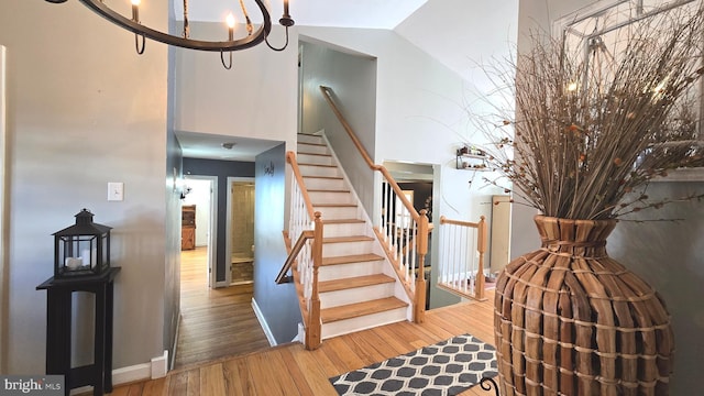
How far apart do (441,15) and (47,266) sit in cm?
423

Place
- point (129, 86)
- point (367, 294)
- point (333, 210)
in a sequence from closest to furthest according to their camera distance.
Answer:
1. point (129, 86)
2. point (367, 294)
3. point (333, 210)

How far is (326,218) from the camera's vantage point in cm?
369

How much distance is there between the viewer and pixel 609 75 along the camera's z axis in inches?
41.0

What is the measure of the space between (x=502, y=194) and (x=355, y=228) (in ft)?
9.42

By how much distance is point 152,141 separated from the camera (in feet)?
6.64

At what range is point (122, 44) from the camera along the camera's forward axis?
1939 millimetres

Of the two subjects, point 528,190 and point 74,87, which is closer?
point 528,190

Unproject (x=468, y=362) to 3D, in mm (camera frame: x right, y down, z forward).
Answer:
(907, 1285, 2205)

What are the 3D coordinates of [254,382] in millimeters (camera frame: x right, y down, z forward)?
(-677, 1281, 1962)

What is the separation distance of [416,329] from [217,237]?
173 inches

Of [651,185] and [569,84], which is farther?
[651,185]

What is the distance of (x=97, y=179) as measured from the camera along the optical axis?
1894 millimetres

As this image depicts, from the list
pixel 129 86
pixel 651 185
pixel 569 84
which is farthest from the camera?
pixel 129 86

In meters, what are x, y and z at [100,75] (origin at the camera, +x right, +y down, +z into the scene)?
(-1.69, -0.82, 1.89)

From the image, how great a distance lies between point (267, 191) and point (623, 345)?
3.78 metres

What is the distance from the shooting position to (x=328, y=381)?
1.99 metres

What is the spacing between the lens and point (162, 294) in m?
2.06

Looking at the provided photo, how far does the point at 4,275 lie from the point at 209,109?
6.24ft

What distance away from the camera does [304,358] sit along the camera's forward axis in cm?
225

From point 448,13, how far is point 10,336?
4.65 meters

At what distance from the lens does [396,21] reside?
11.5 ft

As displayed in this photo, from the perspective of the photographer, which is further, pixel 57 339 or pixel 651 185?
pixel 57 339
